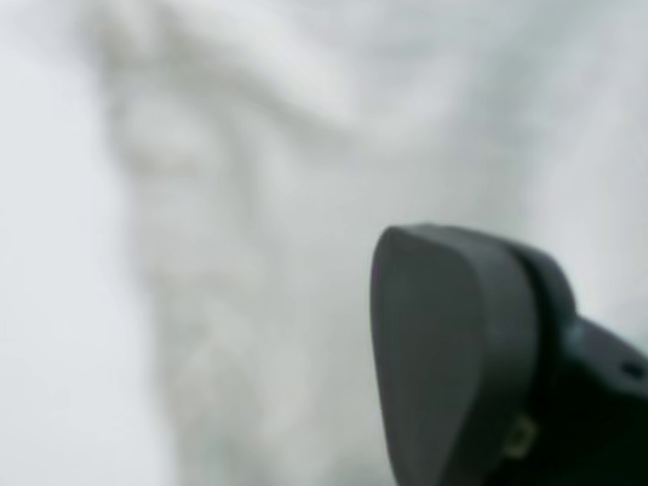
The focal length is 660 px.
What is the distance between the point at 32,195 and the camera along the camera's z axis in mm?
252

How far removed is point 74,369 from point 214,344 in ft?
0.189

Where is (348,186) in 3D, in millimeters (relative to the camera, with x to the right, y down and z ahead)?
(7, -20, 249)

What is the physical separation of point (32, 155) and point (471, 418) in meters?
0.228

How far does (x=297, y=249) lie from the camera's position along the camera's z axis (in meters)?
0.245

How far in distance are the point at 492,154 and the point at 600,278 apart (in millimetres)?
54

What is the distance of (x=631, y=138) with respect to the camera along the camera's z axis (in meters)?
0.249

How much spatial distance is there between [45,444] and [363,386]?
0.414 ft

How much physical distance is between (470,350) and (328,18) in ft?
0.667

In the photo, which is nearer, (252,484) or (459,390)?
(459,390)

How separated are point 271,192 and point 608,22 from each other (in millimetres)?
124

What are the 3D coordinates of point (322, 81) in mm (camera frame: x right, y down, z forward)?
(-2, -59, 254)

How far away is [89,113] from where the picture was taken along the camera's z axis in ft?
0.841

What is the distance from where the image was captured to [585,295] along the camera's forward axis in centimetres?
24.3

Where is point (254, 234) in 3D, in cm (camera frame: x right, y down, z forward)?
(-2.6, -0.3, 24.7)

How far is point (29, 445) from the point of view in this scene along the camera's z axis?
0.240 meters

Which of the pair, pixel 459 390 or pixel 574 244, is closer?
pixel 459 390

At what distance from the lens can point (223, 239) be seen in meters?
0.248

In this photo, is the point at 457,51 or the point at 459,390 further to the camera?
the point at 457,51

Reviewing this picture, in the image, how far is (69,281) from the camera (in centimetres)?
24.7

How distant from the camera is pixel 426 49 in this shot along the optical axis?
0.255m
